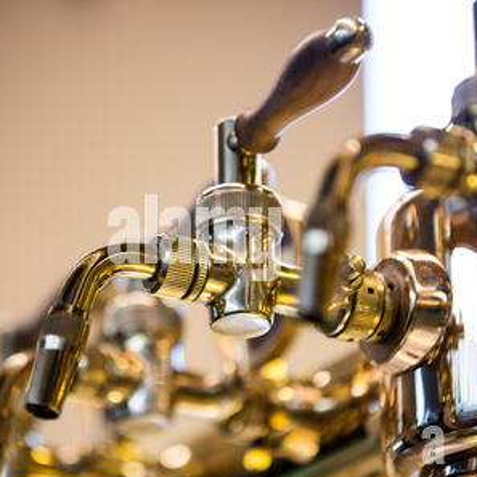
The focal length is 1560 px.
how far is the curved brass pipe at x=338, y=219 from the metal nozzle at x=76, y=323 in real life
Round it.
16 centimeters.

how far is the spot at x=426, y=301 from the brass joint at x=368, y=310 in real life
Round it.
3 centimeters.

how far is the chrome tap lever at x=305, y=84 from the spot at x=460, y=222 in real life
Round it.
12 centimeters.

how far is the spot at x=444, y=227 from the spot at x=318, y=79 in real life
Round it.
12 centimeters.

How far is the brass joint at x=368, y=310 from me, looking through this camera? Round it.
78 centimeters.

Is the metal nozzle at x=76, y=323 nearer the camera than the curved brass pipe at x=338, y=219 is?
No.

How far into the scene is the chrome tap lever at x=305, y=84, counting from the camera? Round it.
73 centimeters.

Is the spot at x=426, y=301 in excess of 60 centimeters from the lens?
Yes.

